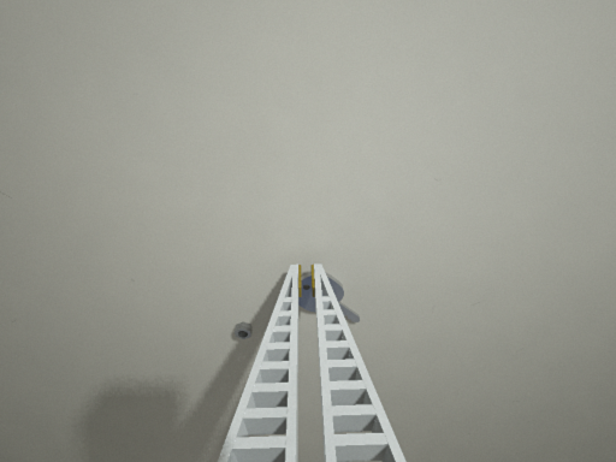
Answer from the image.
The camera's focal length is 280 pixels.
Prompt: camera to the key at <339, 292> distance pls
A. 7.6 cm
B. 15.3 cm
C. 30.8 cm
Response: B. 15.3 cm

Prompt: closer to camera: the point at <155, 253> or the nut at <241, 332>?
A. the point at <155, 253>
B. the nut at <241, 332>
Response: A. the point at <155, 253>

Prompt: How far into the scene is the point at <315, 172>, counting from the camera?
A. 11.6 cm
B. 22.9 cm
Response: A. 11.6 cm

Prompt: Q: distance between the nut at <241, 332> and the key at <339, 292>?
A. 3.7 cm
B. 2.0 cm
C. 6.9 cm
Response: C. 6.9 cm

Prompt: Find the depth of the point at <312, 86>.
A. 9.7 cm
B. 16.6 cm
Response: A. 9.7 cm

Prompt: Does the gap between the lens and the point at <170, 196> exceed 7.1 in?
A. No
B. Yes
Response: A. No

